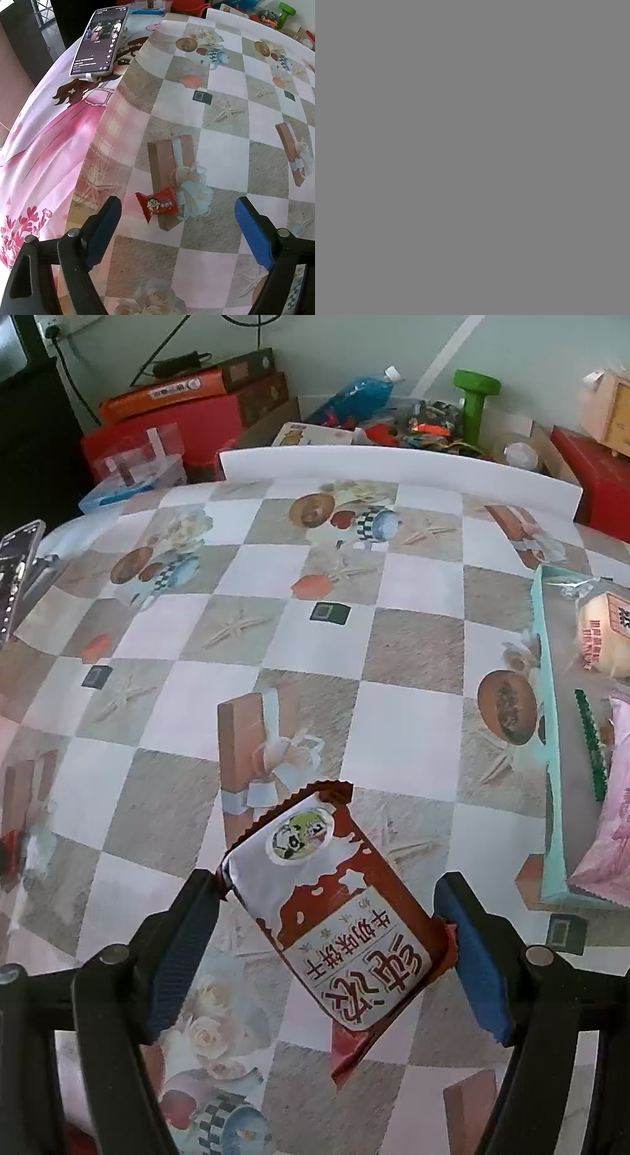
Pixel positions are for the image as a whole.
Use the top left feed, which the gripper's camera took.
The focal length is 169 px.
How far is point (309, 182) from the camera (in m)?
0.18
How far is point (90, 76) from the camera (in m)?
0.21
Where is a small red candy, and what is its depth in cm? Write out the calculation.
Pixel: (160, 204)
Opposite edges: (141, 207), (176, 201)
Size in pixels = √((176 − 141)² + (207 − 201)²) = 36 px
Real size ≈ 3.4 cm
Depth = focal length × real size ÷ size in pixels = 169 × 3.4 ÷ 36 = 16.0 cm
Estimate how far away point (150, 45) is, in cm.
23.1
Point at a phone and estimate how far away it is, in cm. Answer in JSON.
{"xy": [99, 41], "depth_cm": 21.2}
